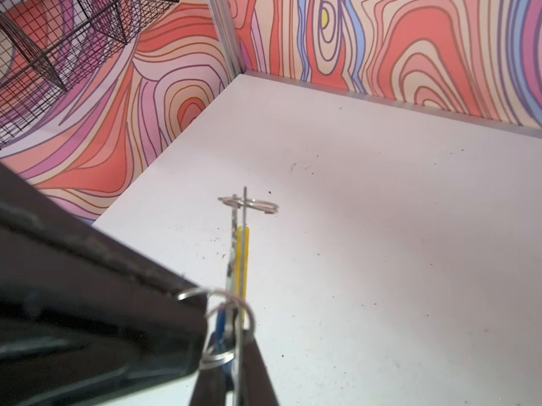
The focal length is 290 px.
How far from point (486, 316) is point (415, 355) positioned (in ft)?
0.303

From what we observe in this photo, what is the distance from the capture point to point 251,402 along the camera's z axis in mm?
67

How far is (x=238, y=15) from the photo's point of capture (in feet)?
2.275

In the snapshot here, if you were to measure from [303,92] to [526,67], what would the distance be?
1.193 ft

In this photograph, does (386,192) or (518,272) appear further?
(386,192)

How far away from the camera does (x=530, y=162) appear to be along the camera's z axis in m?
0.477

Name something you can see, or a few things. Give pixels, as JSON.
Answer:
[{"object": "thin wire ring", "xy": [218, 330]}]

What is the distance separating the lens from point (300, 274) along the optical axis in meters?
0.441

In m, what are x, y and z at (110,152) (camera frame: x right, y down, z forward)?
(-0.367, -0.108, 0.605)

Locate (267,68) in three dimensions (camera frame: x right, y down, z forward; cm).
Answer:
(-1.4, -34.1, 76.1)

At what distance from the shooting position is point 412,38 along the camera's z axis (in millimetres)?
527

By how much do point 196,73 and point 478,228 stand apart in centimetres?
64.7

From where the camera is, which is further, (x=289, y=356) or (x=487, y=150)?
(x=487, y=150)

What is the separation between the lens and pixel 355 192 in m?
0.503

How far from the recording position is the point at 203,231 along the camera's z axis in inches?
20.26

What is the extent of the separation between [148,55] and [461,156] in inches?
24.67

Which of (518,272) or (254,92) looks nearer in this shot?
(518,272)

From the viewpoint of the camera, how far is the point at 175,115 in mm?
708
